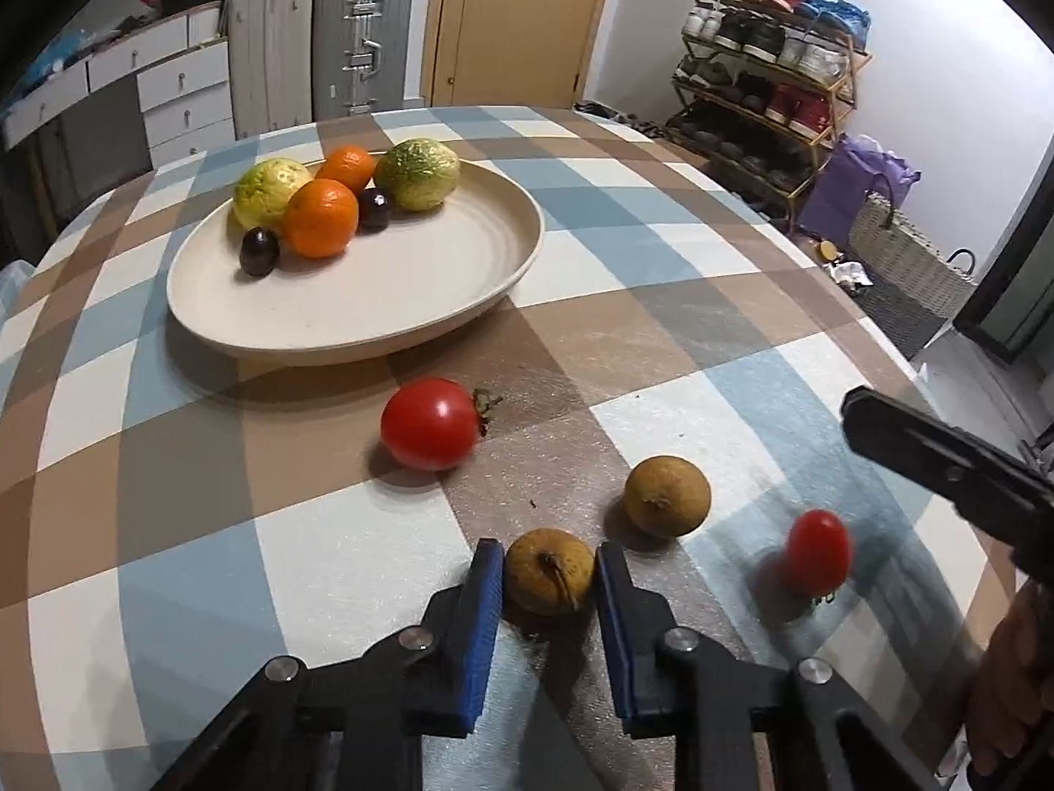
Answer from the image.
Of the pair the cream plate and the woven basket, the one farther out is the woven basket.
A grasp on the small brown fruit at pixel 667,492 requires a jaw opening of about 0.03m.
The camera is separated from the yellow-green fruit at pixel 417,174 by 0.21m.
Taking depth into account, the woven basket at pixel 885,236 and the cream plate at pixel 409,282 are 1.04m apart.
